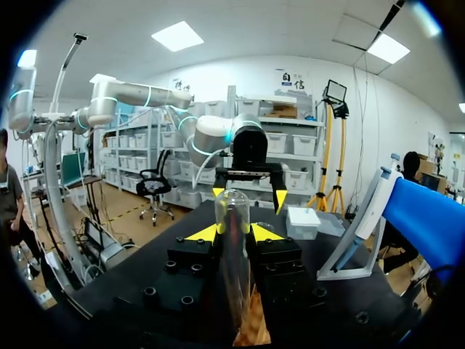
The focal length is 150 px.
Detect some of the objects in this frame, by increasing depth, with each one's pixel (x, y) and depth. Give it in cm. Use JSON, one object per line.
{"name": "white storage bin", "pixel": [301, 223], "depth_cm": 42.6}
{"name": "white storage bin", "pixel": [304, 145], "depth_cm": 163.8}
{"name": "white storage bin", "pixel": [277, 142], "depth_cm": 171.8}
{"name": "white storage bin", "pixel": [294, 179], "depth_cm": 172.8}
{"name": "white storage bin", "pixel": [252, 107], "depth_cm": 175.1}
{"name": "black office chair", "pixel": [156, 185], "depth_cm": 178.6}
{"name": "white storage bin", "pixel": [218, 108], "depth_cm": 189.6}
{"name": "white storage bin", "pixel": [197, 110], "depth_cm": 195.5}
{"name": "white storage bin", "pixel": [206, 176], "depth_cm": 197.1}
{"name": "white storage bin", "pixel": [173, 139], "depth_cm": 205.1}
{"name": "white storage bin", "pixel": [186, 167], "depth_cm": 207.1}
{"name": "white storage bin", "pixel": [189, 198], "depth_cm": 211.1}
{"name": "white storage bin", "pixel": [171, 167], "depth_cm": 216.3}
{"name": "white storage bin", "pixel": [173, 196], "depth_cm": 223.7}
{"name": "white storage bin", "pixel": [141, 138], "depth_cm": 229.2}
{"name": "white storage bin", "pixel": [142, 161], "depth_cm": 234.5}
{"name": "white storage bin", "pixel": [131, 139], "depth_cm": 241.9}
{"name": "white storage bin", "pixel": [123, 139], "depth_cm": 249.8}
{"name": "white storage bin", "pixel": [123, 159], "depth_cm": 253.9}

